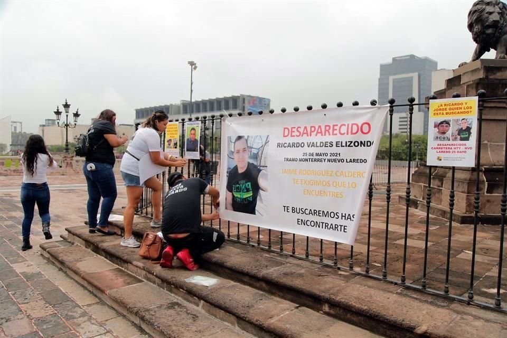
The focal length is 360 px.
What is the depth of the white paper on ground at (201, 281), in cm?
352.9
